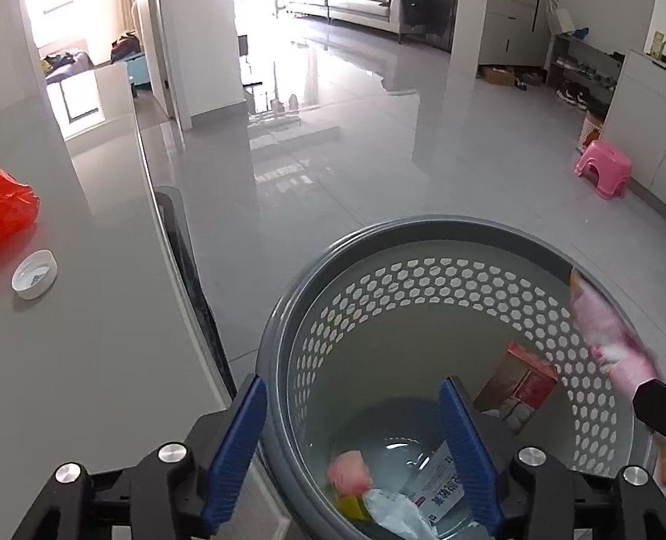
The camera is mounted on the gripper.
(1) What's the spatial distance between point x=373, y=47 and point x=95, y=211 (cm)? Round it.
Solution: 410 centimeters
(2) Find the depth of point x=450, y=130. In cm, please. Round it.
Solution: 206 centimeters
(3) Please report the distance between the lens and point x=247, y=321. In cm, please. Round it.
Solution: 111 centimeters
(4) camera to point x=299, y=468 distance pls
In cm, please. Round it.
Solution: 15 centimeters
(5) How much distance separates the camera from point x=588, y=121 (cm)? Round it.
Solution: 193 centimeters
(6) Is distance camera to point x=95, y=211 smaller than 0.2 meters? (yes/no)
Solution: No
